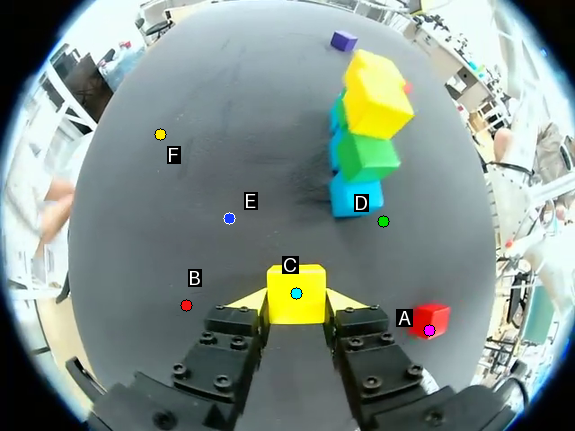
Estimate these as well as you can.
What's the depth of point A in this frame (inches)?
Depth: 4.8 inches.
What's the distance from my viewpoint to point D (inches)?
6.5 inches from the camera.
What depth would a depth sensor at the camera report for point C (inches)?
Its depth is about 3.8 inches.
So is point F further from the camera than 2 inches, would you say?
yes
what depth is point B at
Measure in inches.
4.8 inches, roughly.
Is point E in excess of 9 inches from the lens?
no
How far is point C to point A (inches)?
Looks like 5.7 inches.
